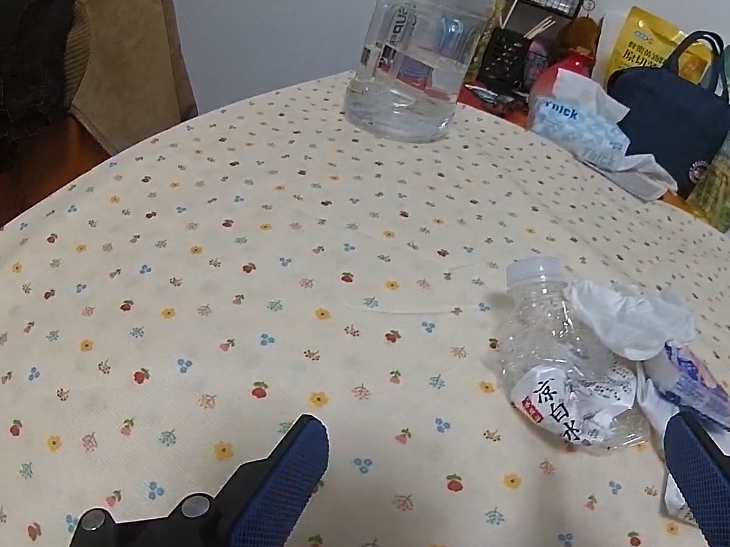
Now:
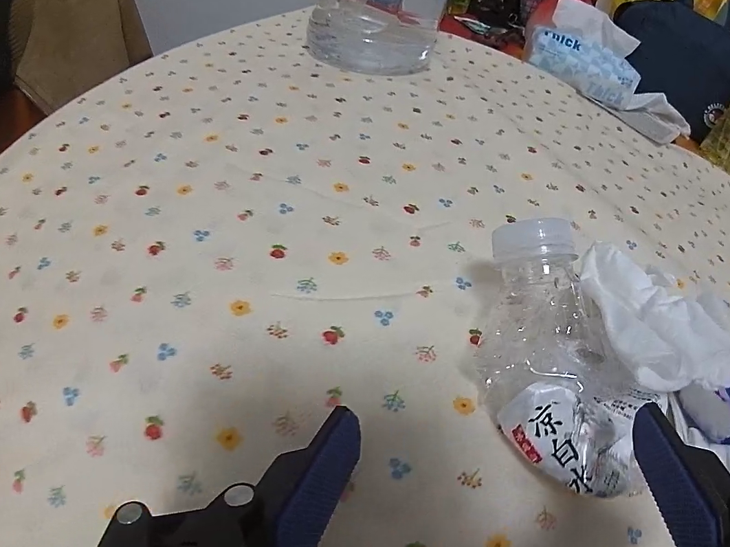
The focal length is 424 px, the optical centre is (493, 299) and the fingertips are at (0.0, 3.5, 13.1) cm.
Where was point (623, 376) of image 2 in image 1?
[602, 366]
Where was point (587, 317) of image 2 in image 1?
[575, 327]
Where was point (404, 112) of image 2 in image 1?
[431, 176]
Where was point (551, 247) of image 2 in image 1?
[548, 276]
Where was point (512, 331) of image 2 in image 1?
[521, 335]
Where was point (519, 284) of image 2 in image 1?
[525, 303]
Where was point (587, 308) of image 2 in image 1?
[575, 322]
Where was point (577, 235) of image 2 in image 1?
[570, 275]
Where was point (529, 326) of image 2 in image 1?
[533, 331]
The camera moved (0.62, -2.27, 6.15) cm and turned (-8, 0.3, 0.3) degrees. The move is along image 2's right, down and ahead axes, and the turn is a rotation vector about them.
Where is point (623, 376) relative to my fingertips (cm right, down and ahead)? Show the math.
Match in image 1: (602, 366)
Lens distortion: small
Corrected for the turn = (602, 366) rotated by (8, -0.3, -0.3) degrees = (599, 306)
Shift in y = 306 - 376 = -70 px
Pixels from centre = 306 - 299 = 7 px
Depth = (focal length * move down - pixels from centre * move ahead) / shift = (424 * (-2.27) - 7 * 6.15) / (-70) = (-962.48 - 43.05) / (-70) = -1005.53 / (-70) = 14.4 cm
Right of the camera ≈ 4.6 cm
Down from the camera ≈ 2.7 cm
From the fingertips = (right, down, depth) - fingertips = (4.6, 2.7, 14.4) - (0.0, 3.5, 13.1) = (4.6, -0.8, 1.3) cm
If I closed now, would that point be between the fingertips? maybe
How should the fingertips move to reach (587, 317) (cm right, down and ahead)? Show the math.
Match in image 1: (575, 327)
Lens distortion: small
Corrected for the turn = (575, 327) rotated by (8, -0.3, -0.3) degrees = (573, 267)
Shift in y = 267 - 317 = -50 px
Pixels from centre = 267 - 299 = -32 px
Depth = (focal length * move down - pixels from centre * move ahead) / shift = (424 * (-2.27) - (-32) * 6.15) / (-50) = (-962.48 - (-196.8)) / (-50) = -765.68 / (-50) = 15.3 cm
Right of the camera = (x - centre x) * depth / focal length = (587 - 493) * 15.3 / 424 = 3.4 cm
Down from the camera = (y - centre y) * depth / focal length = (317 - 299) * 15.3 / 424 = 0.6 cm
From the fingertips = (right, down, depth) - fingertips = (3.4, 0.6, 15.3) - (0.0, 3.5, 13.1) = (3.4, -2.9, 2.2) cm
If I closed now, would that point be between the fingertips? no
